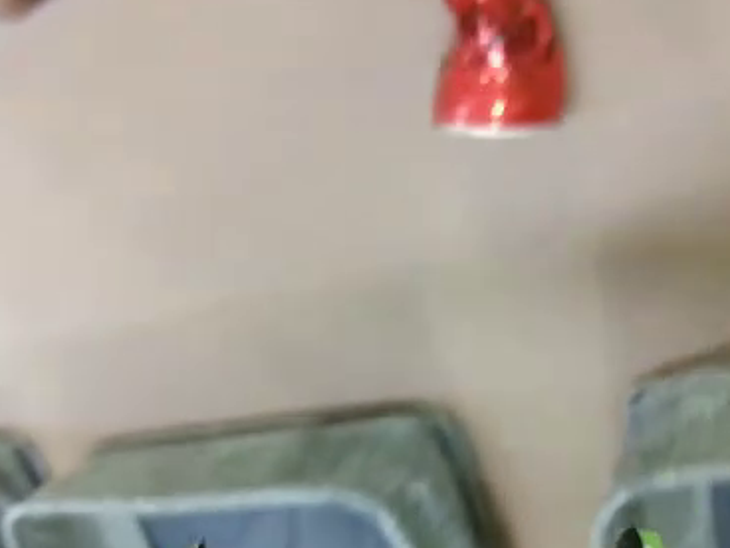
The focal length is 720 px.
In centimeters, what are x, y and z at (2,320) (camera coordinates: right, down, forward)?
(-26.8, 2.8, 49.7)

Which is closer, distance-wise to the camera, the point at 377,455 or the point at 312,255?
the point at 377,455

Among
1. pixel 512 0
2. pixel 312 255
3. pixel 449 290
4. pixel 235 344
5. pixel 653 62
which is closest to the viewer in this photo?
pixel 512 0

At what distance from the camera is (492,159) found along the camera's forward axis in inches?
12.31

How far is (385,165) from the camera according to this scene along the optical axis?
1.102 feet

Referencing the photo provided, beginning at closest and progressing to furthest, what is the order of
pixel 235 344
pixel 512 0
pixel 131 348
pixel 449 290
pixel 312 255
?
pixel 512 0
pixel 449 290
pixel 312 255
pixel 235 344
pixel 131 348

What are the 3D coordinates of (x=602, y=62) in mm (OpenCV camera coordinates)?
(96, -89, 282)

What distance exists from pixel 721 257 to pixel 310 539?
275 mm

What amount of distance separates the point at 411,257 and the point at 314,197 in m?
0.057

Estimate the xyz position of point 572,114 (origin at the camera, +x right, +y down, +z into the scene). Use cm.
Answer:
(8.5, -6.8, 29.2)

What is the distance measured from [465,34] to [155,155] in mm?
205

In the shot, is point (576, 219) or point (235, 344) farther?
point (235, 344)

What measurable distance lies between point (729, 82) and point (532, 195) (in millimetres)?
98

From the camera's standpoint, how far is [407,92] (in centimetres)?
32.3

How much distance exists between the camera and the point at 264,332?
1.278ft

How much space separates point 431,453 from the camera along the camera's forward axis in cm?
32.8

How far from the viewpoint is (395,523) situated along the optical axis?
28.4 centimetres

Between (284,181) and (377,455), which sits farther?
(284,181)

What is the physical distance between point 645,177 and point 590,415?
0.365 ft

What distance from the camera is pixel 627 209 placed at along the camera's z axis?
0.292 metres

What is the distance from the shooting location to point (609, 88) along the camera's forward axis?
0.929ft

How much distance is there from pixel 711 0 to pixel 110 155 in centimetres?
32.6

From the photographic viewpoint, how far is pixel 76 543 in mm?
452
